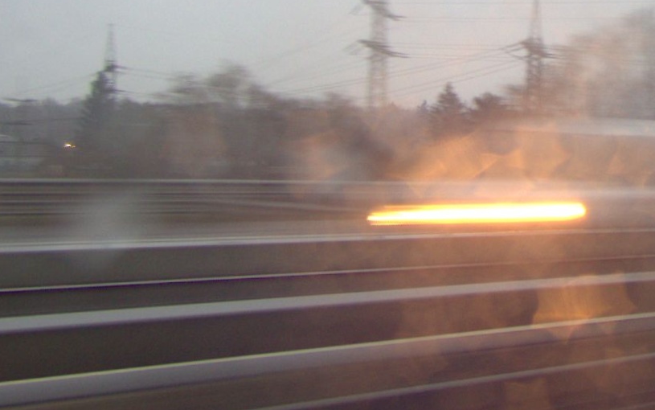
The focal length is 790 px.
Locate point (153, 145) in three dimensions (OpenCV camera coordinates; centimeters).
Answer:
(-390, -138, 1958)

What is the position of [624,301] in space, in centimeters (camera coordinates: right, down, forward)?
(132, 43, 339)

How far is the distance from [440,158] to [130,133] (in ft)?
26.6

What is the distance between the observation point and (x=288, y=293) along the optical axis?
4.49 meters

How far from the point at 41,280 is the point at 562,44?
48.5m

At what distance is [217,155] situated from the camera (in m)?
20.0

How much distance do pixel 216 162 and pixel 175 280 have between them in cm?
1583

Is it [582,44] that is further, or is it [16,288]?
[582,44]

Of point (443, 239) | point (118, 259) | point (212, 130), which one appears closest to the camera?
point (118, 259)

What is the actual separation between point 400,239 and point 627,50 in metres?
44.1

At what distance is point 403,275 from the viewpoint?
4705 millimetres

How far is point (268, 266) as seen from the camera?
4.03m

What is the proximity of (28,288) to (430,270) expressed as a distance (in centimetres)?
210

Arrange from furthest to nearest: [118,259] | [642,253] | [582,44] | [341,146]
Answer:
[582,44] → [341,146] → [642,253] → [118,259]

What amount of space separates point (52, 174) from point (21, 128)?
3365 millimetres

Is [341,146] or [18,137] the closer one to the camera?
[18,137]

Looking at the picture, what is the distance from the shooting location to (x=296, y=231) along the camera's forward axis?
13.3 ft

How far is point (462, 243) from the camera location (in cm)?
438

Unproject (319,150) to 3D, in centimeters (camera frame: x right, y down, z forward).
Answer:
(-16, -137, 2116)

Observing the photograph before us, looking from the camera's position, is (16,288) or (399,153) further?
(399,153)

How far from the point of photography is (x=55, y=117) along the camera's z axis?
755 inches

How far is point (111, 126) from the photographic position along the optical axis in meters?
19.5

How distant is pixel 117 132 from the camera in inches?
760
